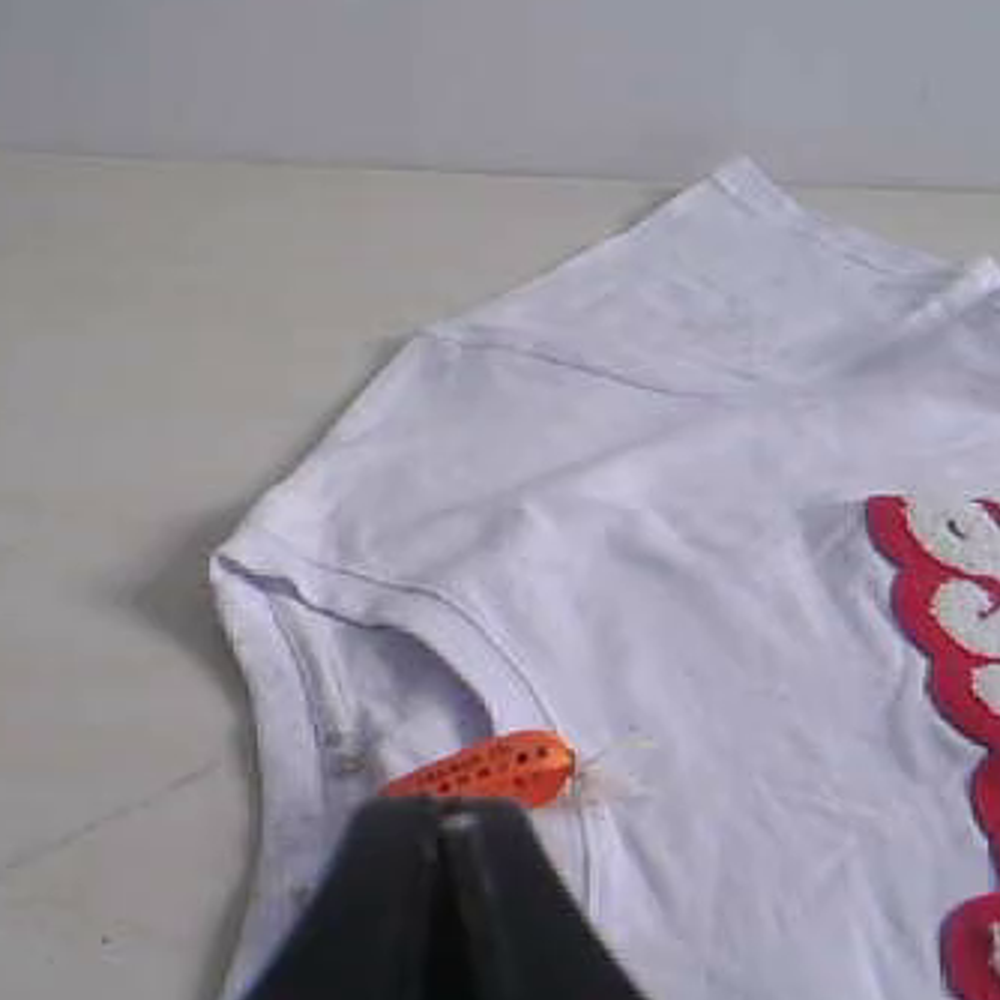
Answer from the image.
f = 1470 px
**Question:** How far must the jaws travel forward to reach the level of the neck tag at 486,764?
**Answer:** about 7.9 in

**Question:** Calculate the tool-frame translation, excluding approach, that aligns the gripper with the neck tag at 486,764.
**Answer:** 0.4 in right, then 4.1 in down

